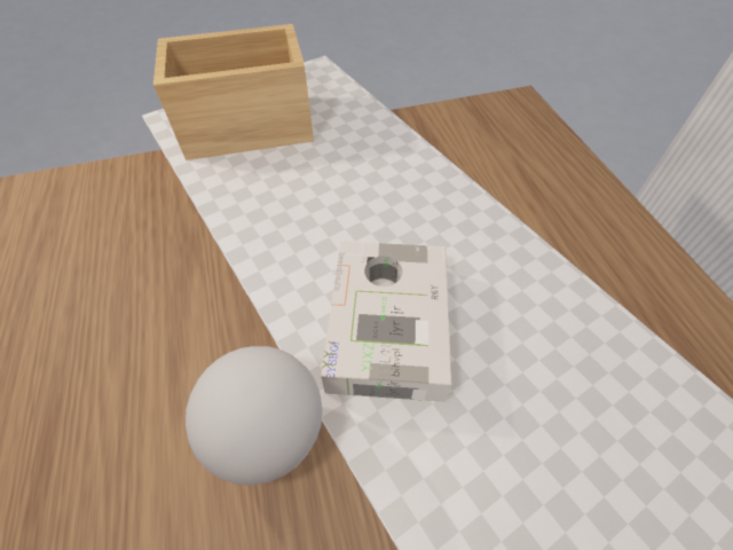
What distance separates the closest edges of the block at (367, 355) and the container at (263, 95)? 148 mm.
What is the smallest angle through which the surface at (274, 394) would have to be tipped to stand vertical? 65°.
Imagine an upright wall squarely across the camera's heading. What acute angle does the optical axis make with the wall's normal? 54°.
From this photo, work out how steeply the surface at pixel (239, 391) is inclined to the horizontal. 5°.
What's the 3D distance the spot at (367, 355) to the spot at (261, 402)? 73 mm.
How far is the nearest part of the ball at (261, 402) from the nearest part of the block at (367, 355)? 6 mm.
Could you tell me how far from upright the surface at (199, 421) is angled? 48°.
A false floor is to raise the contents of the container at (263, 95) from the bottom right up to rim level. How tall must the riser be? 65 mm.
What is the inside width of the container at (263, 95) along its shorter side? 59 mm.
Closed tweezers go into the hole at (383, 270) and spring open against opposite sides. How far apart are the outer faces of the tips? 25 mm.
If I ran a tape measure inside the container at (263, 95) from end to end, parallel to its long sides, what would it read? 101 mm.
